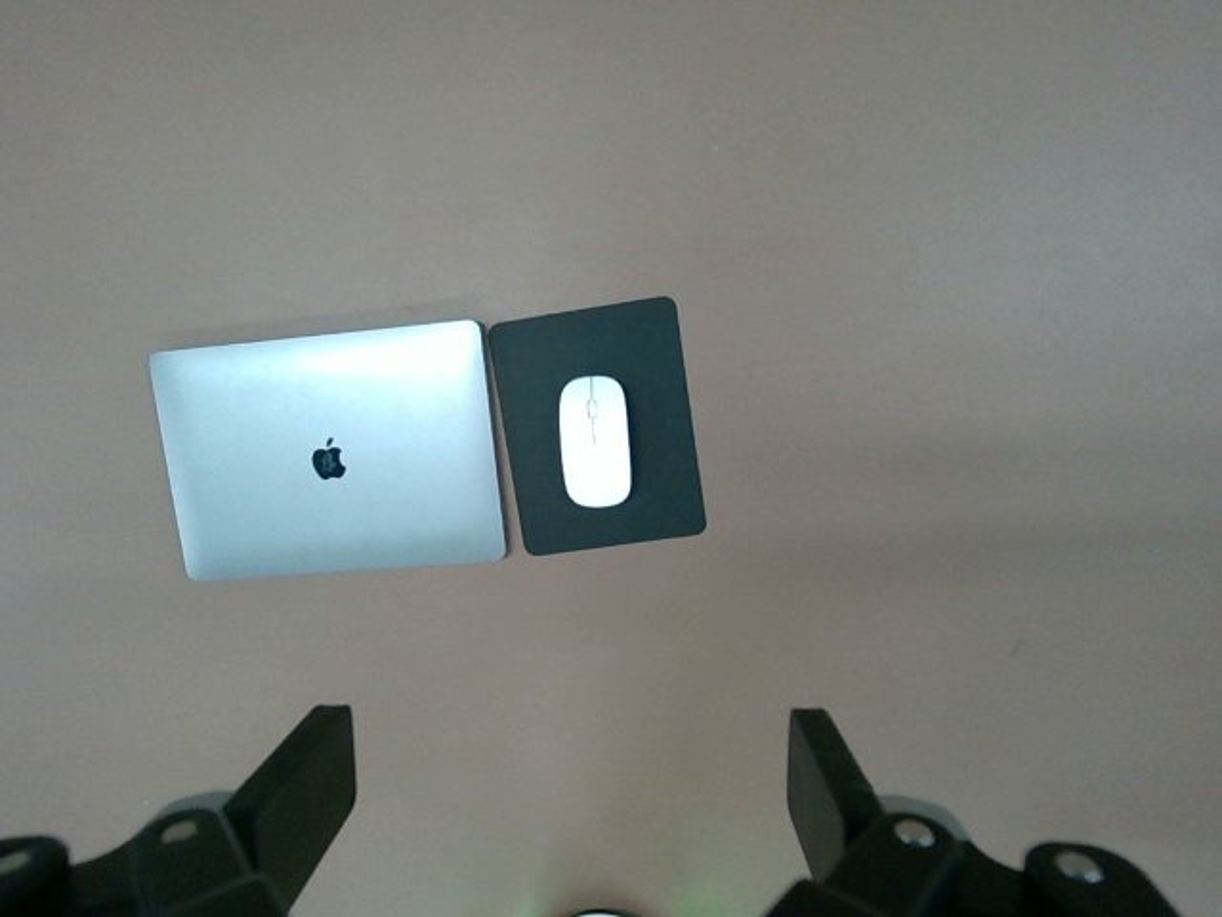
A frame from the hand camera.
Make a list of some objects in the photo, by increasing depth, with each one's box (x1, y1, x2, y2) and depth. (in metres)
white computer mouse: [559, 376, 632, 508]; 0.624 m
black mouse pad: [489, 298, 706, 556]; 0.634 m
silver laptop: [151, 321, 506, 581]; 0.653 m

